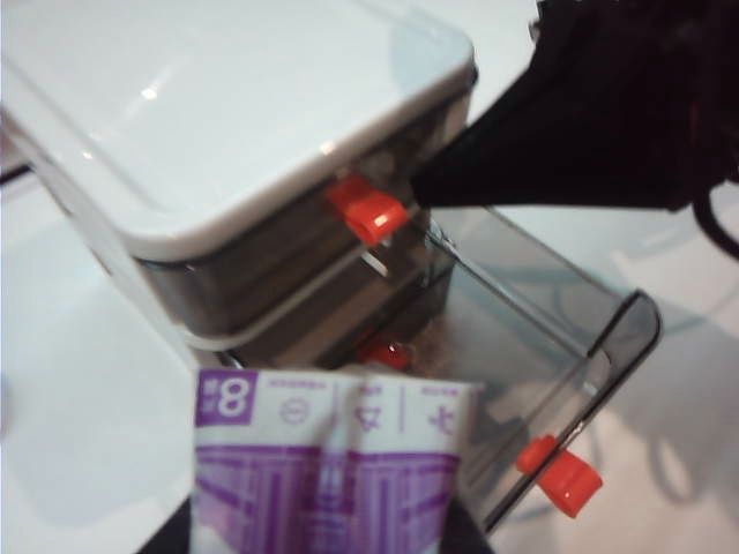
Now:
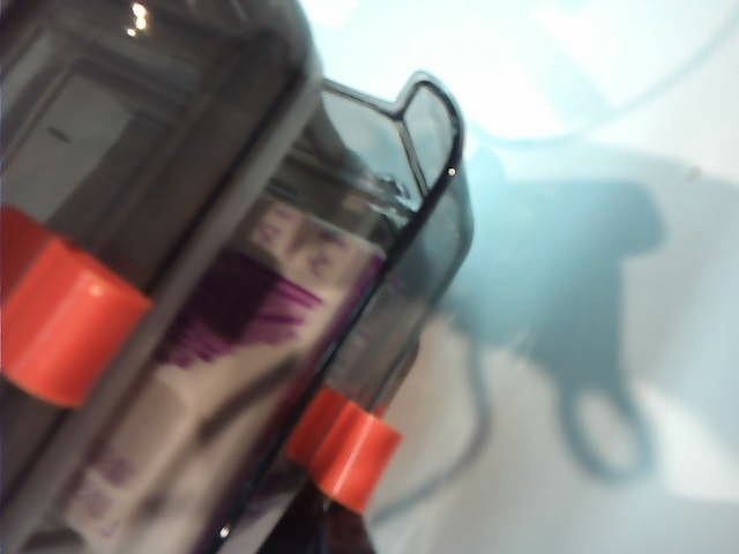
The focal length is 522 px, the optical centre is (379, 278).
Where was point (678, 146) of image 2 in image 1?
[591, 265]
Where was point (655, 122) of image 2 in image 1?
[580, 251]
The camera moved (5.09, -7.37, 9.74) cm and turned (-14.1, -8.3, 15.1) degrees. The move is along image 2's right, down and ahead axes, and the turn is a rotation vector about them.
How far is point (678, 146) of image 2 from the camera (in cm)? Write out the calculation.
Same point in image 1: (591, 265)
Lens distortion: small
Without the rotation = (591, 265) rotated by (14.1, 8.3, -15.1) degrees = (669, 54)
Shift in y = 54 - 146 = -92 px
Pixels from centre = 54 - 278 = -224 px
Depth = (focal length · move down - pixels from centre · move ahead) / shift = (522 · (-7.37) - (-224) · 9.74) / (-92) = (-3847.14 - (-2181.76)) / (-92) = -1665.38 / (-92) = 18.1 cm
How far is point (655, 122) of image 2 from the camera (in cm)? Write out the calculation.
Same point in image 1: (580, 251)
Lens distortion: small
Without the rotation = (580, 251) rotated by (14.1, 8.3, -15.1) degrees = (653, 42)
Shift in y = 42 - 122 = -80 px
Pixels from centre = 42 - 278 = -236 px
Depth = (focal length · move down - pixels from centre · move ahead) / shift = (522 · (-7.37) - (-236) · 9.74) / (-80) = (-3847.14 - (-2298.64)) / (-80) = -1548.5 / (-80) = 19.4 cm
